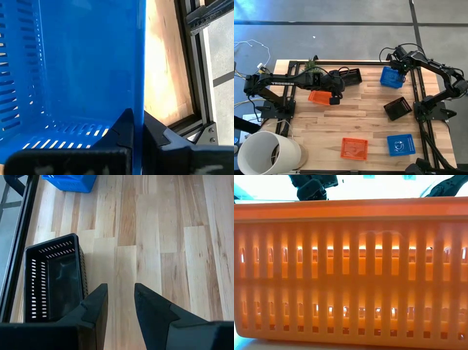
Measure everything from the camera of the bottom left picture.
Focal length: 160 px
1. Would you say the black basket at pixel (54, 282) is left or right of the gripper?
left
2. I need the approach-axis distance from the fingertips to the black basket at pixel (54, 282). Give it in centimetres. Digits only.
19.5
